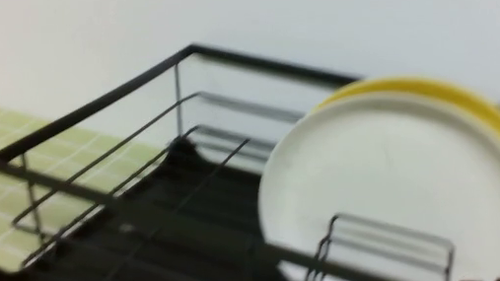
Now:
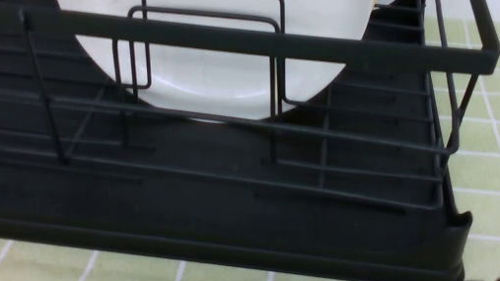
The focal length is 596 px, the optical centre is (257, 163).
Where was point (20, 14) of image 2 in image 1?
[247, 244]
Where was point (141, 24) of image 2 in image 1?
[334, 264]
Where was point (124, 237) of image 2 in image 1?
out of view
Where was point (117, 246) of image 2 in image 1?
out of view
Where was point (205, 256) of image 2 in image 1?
out of view
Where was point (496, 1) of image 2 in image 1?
out of view
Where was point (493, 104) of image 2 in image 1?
out of view
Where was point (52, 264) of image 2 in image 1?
out of view
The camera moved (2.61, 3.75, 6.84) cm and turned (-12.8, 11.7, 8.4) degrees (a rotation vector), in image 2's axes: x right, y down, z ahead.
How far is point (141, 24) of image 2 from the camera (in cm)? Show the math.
Same point in image 1: (334, 264)
Lens distortion: small
With the camera's turn undone = (334, 264) rotated by (12.8, -11.7, -8.4) degrees = (215, 126)
Shift in y = 126 − 24 = 102 px
Pixels from centre = 126 − 163 = -37 px
Depth = (focal length × move down − pixels from centre × move ahead) / shift = (596 × 3.75 − (-37) × 6.84) / 102 = (2235 − (-253.08)) / 102 = 2488.08 / 102 = 24.4 cm
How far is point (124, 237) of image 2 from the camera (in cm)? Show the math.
Same point in image 1: out of view, so can't triangulate
Estimated depth ≈ 33.1 cm
